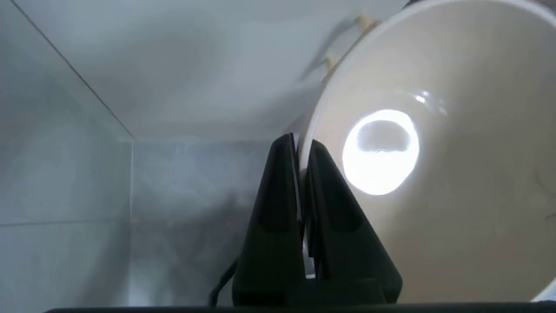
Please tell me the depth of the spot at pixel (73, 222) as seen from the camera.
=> 18.8 inches
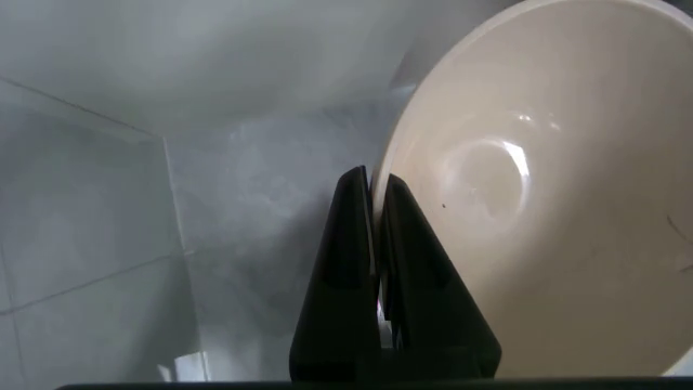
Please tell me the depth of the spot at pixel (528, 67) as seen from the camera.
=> 5.7 inches
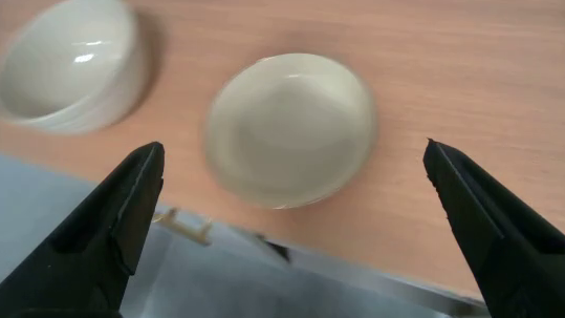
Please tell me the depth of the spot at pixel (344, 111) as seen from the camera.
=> 11.9 inches
